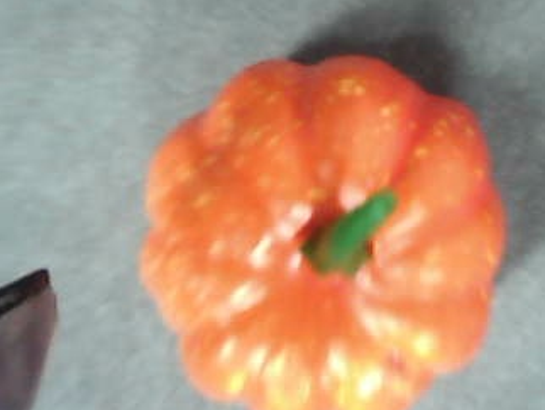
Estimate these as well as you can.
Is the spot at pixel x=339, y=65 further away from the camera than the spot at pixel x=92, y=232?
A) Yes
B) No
B) No
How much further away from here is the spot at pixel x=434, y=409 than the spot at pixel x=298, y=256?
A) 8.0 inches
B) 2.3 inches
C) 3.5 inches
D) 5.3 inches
B) 2.3 inches
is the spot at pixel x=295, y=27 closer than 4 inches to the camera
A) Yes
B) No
B) No
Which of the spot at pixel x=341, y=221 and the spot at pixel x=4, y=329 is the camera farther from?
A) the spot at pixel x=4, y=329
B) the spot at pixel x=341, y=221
B) the spot at pixel x=341, y=221
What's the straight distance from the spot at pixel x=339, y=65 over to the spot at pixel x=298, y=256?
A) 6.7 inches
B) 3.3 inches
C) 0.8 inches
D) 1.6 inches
D) 1.6 inches
